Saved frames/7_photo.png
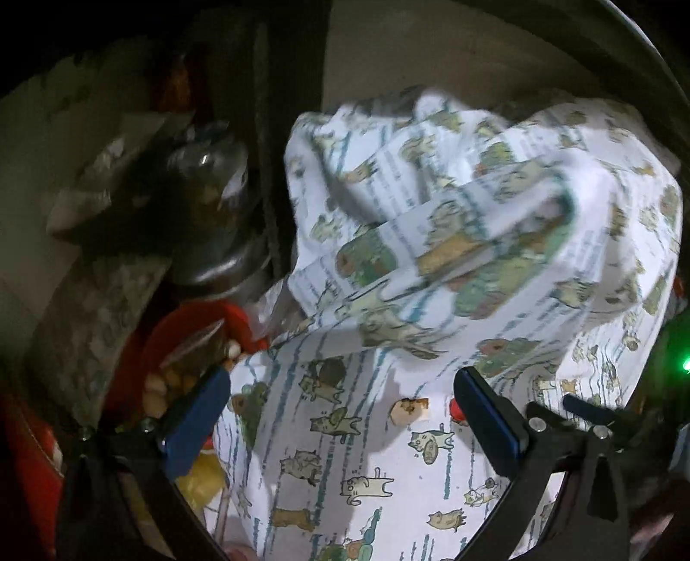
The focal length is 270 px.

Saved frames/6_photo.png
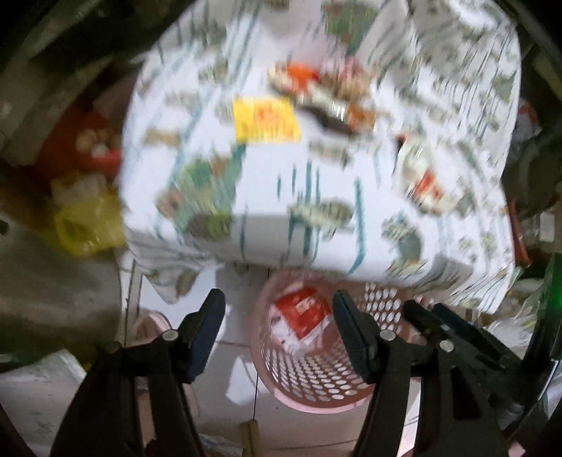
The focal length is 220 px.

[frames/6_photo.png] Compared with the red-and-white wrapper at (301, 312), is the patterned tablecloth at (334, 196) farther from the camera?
nope

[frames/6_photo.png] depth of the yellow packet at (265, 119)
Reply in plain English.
Approximately 18.3cm.

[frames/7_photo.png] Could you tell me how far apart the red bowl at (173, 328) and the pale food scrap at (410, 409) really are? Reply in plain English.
Close to 39.3cm.

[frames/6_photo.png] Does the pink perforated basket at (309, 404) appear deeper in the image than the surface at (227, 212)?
yep

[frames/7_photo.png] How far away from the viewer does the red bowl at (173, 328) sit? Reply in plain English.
About 38.8cm.

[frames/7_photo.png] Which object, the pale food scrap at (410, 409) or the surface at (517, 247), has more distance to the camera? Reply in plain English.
Probably the pale food scrap at (410, 409).

